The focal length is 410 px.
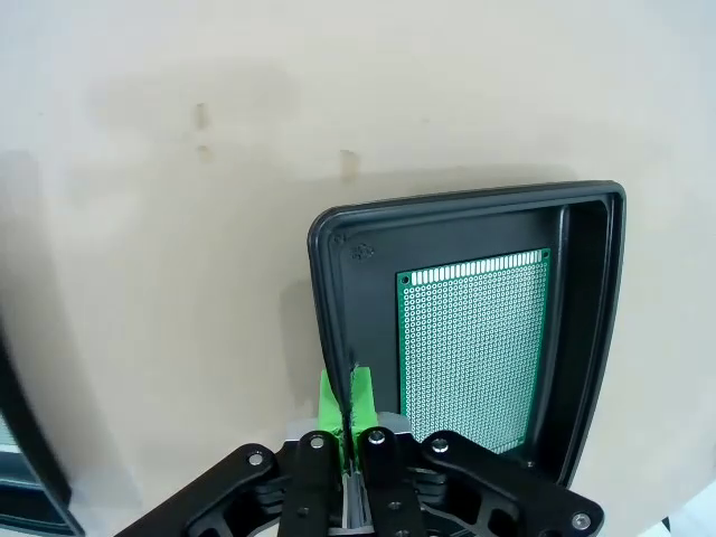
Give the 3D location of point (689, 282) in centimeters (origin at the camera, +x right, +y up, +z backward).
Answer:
(23.1, -0.7, -21.2)

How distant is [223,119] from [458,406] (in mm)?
154

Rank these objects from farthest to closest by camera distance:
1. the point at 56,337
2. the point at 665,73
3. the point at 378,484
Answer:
the point at 665,73 → the point at 56,337 → the point at 378,484

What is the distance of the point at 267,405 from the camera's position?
0.168 meters

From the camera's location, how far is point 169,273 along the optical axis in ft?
0.469

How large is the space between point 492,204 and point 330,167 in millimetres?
60

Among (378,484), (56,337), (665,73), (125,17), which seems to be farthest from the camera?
(665,73)

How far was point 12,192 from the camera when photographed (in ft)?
0.388

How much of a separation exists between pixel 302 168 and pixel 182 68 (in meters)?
0.059

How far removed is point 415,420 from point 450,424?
2.0 cm

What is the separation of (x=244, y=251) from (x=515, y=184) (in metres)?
0.116

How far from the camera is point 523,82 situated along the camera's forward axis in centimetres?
15.1

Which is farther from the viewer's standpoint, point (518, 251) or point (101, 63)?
point (518, 251)

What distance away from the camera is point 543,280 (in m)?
0.165

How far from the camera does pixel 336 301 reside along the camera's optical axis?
116 millimetres

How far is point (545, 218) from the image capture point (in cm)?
15.7

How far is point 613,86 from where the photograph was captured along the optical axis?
0.161m

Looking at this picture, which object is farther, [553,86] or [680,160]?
[680,160]

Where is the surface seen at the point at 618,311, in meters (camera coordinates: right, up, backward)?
(0.152, -0.022, -0.199)

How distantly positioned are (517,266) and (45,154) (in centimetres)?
19.6

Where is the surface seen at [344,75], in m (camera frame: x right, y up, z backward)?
(-0.004, 0.073, -0.137)

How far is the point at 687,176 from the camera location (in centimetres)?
18.8
